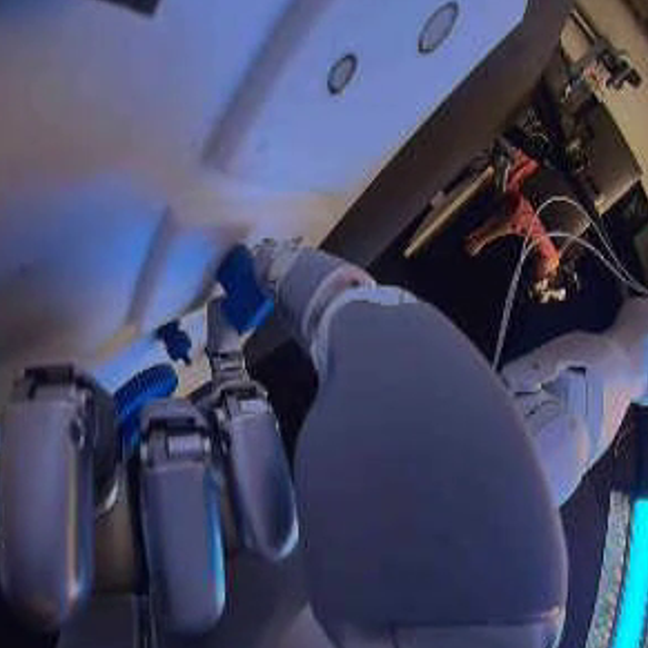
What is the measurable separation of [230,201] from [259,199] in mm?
15

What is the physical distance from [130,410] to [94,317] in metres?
0.078

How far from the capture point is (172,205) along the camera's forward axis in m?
0.082

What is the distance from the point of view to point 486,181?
1250 millimetres

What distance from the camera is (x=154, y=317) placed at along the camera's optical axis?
113mm

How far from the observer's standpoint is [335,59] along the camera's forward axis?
77mm

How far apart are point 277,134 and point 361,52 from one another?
1.33 inches

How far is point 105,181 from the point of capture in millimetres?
58

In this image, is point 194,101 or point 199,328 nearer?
point 194,101

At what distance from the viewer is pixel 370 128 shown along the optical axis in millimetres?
128

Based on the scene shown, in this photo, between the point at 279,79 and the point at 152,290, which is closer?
the point at 279,79

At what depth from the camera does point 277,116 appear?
0.081m

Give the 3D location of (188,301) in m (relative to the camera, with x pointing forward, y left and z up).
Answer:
(0.127, 0.061, 0.009)

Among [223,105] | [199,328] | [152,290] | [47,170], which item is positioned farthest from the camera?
[199,328]

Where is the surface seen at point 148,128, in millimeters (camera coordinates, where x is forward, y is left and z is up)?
(58, 40, 38)

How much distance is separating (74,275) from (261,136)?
0.063 meters

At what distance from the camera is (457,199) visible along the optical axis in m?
1.336

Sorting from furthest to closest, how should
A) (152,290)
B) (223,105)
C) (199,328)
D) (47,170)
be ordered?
(199,328)
(152,290)
(223,105)
(47,170)

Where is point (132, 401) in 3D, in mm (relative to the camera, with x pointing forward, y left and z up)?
(147, 108, -33)

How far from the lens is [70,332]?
0.261ft

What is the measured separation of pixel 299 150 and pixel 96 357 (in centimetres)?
10.4
